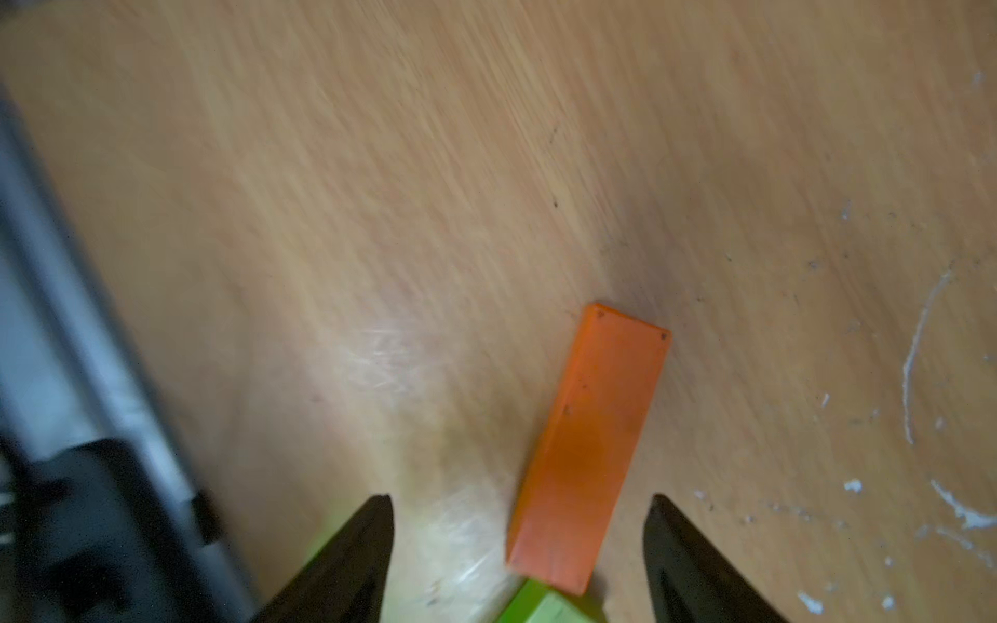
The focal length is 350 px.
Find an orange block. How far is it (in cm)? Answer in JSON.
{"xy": [579, 465], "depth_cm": 11.5}
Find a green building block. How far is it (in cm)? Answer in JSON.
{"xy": [538, 604], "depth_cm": 11.8}
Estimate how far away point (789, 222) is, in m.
0.13
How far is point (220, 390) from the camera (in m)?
0.12
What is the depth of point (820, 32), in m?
0.13
